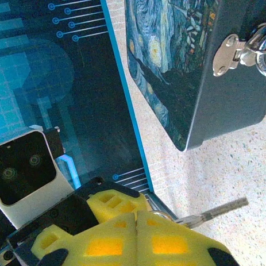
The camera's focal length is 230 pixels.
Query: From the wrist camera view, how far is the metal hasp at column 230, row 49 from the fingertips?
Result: The fingertips are 94 mm from the metal hasp at column 230, row 49.
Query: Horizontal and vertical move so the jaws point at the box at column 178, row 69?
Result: 27 mm right and 50 mm up, then it's aligned.
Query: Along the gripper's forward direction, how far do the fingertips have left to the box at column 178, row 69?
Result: Looks like 78 mm.
